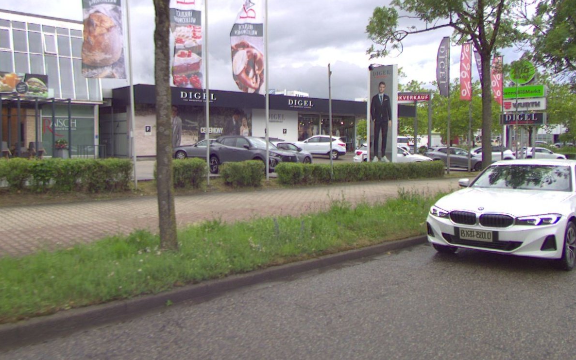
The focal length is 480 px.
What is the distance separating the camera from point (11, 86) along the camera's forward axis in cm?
2360

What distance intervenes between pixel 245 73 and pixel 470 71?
16.4 metres

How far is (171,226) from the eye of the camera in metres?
8.20

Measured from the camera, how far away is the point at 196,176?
13.6 metres

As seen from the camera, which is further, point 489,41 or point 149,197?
point 489,41

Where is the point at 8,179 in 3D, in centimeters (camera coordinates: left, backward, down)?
(614, -992, 1)

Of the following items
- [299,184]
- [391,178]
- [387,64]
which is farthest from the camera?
[387,64]

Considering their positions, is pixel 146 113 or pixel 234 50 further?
pixel 146 113

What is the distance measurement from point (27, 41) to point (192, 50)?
76.0ft

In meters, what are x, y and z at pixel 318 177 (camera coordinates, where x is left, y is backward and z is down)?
(-1.03, -17.72, -0.09)

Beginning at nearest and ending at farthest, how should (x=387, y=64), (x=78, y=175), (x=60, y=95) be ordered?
(x=78, y=175)
(x=387, y=64)
(x=60, y=95)

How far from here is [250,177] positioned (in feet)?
49.5

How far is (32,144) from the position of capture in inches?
909

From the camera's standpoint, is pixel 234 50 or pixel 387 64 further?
pixel 387 64

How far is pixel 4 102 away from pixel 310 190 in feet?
62.7

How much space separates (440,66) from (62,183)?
20082 millimetres

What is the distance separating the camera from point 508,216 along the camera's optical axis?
278 inches

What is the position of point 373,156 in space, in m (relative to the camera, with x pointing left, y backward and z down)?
(-4.04, -24.15, -1.10)

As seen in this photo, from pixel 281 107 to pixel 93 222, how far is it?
28.3 m

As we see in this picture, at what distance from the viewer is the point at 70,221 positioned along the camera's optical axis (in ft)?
26.7

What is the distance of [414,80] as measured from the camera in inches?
2726

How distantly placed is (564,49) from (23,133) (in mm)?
26223

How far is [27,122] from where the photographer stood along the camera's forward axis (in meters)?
25.4
